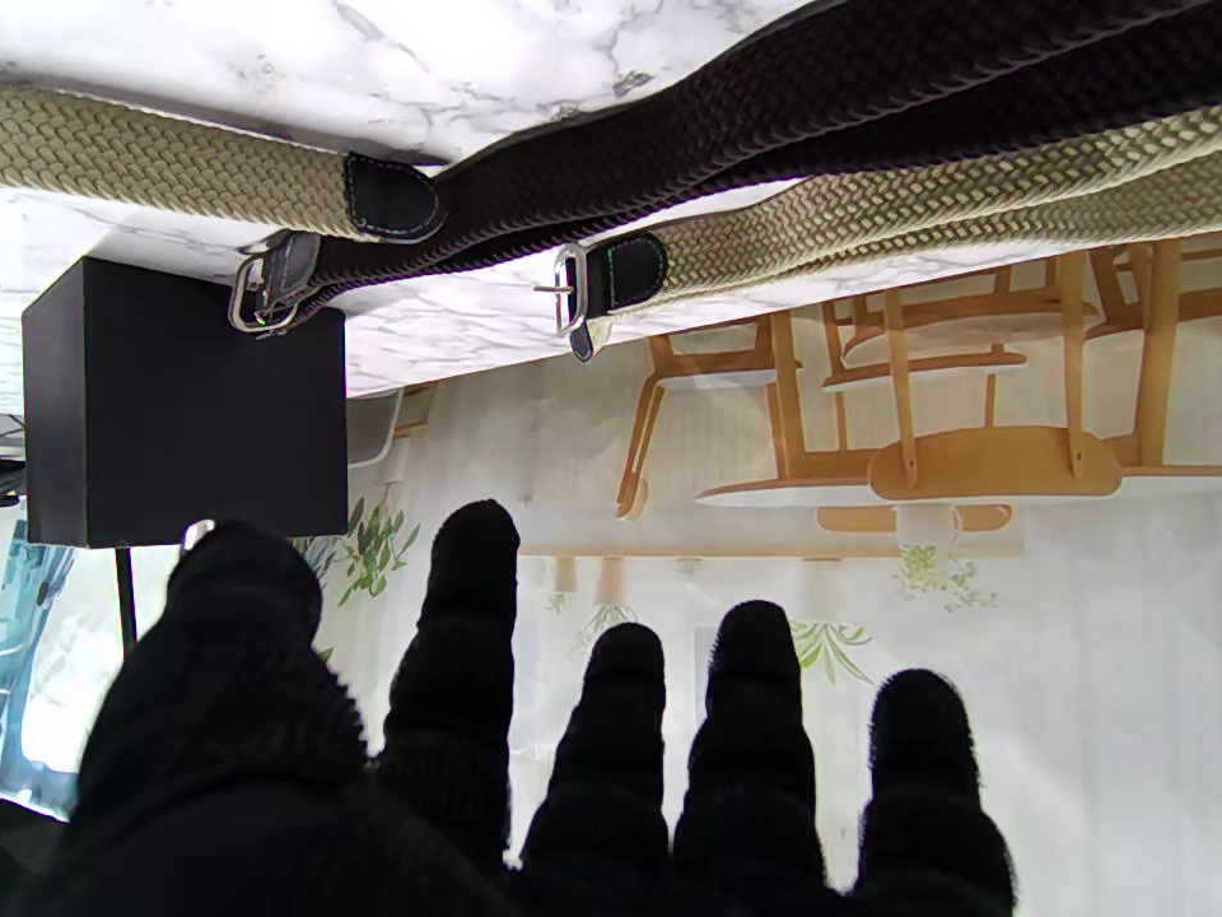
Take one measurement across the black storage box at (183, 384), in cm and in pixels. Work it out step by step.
Actual size ≈ 13.3 cm
Opposite edges: (181, 278), (187, 525)
Apparent size = √((187 − 181)² + (525 − 278)²) = 247 px
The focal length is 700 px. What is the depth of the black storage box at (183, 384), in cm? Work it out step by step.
Distance from the camera = focal length × actual size ÷ apparent size = 700 × 13.3 ÷ 247 = 37.7 cm
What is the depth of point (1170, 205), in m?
0.249
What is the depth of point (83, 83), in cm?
20.6
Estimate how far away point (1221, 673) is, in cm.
48.2
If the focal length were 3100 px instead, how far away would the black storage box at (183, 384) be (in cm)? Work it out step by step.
Distance from the camera = focal length × actual size ÷ apparent size = 3100 × 13.3 ÷ 247 = 166.9 cm
